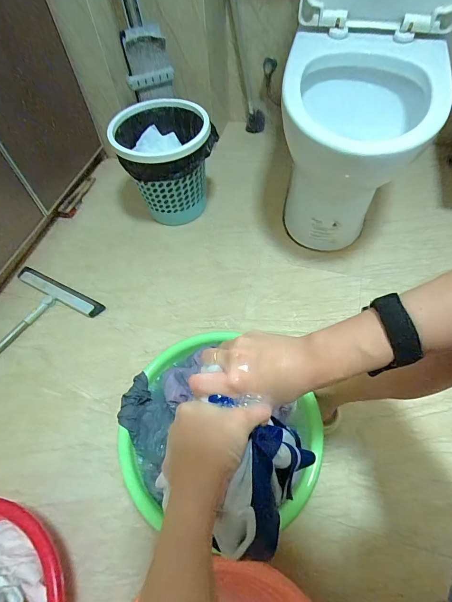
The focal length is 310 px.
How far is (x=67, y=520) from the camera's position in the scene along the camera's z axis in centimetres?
60.4

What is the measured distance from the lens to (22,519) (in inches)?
20.75

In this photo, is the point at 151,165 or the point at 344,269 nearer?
the point at 151,165

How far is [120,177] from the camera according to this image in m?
1.105

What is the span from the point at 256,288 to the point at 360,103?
0.568 metres

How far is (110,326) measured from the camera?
828mm

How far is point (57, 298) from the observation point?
34.04 inches

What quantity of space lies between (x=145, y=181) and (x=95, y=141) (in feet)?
1.524

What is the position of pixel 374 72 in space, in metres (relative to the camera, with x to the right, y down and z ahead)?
(0.370, -0.568, 0.777)

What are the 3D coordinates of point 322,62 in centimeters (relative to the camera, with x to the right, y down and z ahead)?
(23.0, -56.9, 74.8)

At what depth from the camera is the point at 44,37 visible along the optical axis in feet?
2.920

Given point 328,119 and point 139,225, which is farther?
point 139,225

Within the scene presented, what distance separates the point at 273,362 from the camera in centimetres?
29.8

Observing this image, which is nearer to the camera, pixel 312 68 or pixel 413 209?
pixel 312 68

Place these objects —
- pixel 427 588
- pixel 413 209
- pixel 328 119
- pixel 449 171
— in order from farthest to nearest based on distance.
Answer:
pixel 449 171
pixel 413 209
pixel 328 119
pixel 427 588

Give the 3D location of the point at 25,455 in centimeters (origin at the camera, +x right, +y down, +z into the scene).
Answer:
(-42.3, 32.6, 66.3)

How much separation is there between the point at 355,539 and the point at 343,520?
0.035m

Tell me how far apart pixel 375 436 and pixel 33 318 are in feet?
2.907

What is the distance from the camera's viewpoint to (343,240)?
909 mm

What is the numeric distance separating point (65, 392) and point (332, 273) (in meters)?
0.757

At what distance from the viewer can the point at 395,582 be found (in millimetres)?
554

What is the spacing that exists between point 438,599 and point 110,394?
2.396 ft

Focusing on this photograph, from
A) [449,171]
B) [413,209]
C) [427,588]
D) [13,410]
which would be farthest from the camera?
[449,171]
